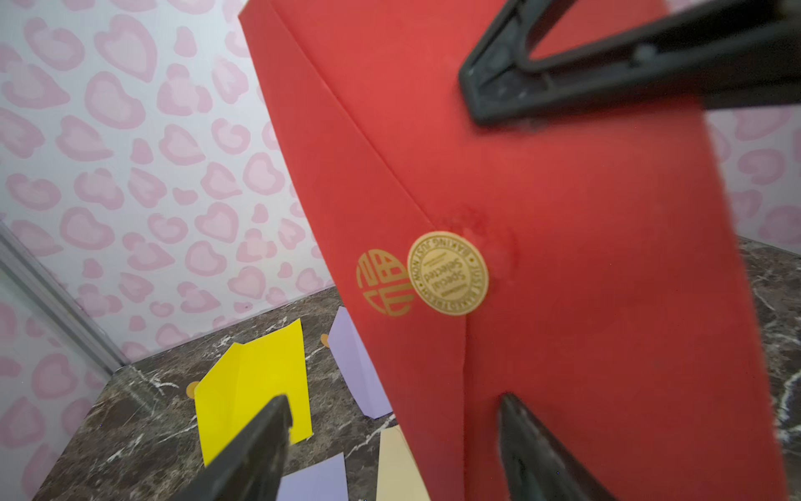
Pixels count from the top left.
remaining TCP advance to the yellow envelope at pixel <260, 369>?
Around 26.1cm to go.

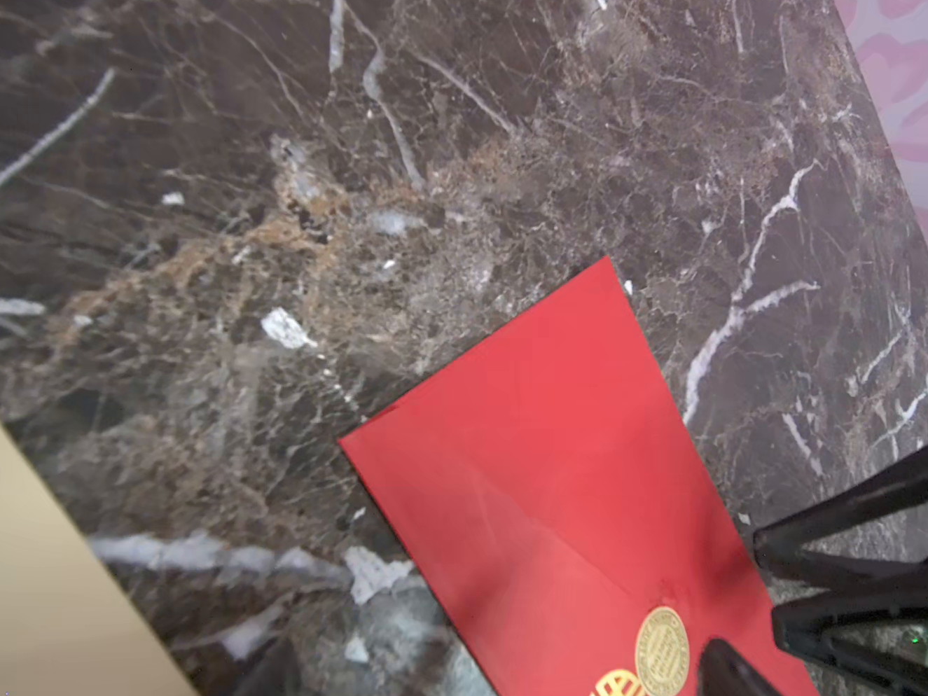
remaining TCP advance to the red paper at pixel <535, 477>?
Around 5.2cm to go.

